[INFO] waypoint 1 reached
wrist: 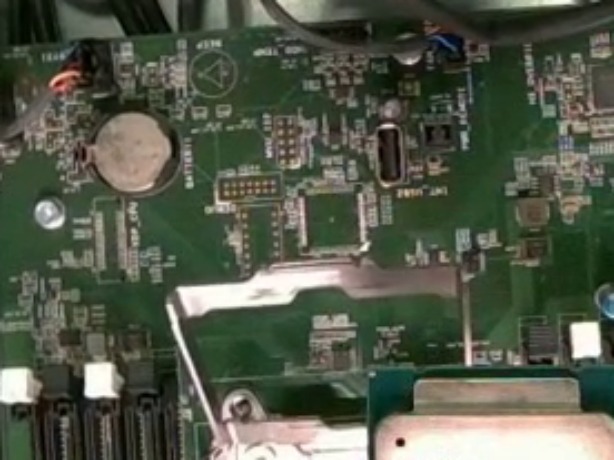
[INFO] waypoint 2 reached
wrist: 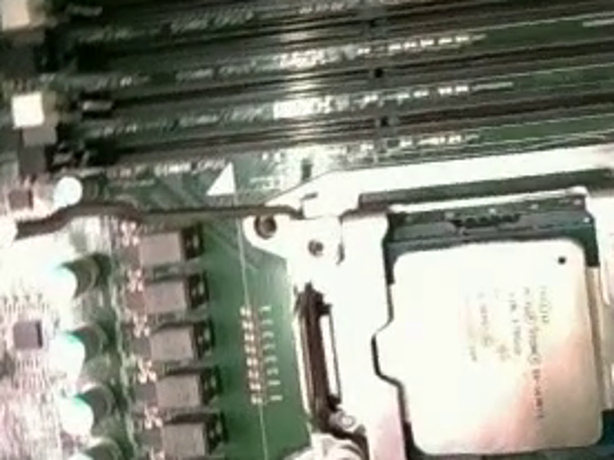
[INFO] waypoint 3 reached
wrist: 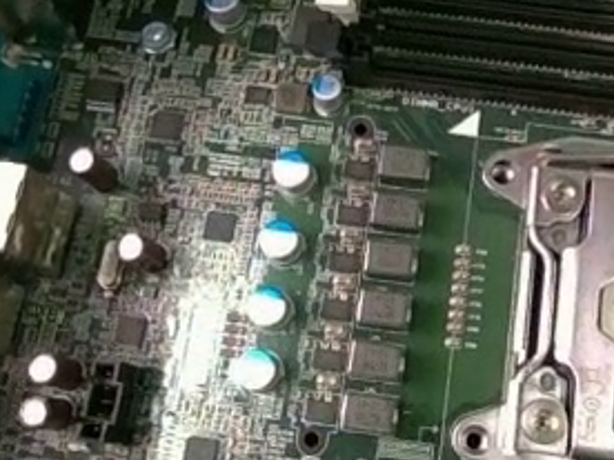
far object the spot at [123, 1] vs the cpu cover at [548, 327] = the spot at [123, 1]
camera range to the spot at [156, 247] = 19.1 centimeters
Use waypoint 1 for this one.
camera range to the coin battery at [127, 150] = 22.7 centimeters
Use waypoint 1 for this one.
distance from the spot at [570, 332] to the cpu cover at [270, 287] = 7.6 centimeters
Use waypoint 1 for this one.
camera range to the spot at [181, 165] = 23.1 centimeters
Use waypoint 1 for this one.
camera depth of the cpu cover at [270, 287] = 22.9 centimeters
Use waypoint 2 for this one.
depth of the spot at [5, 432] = 21.5 centimeters
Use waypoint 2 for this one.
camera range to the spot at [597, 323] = 17.1 centimeters
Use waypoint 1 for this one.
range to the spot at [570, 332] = 20.7 centimeters
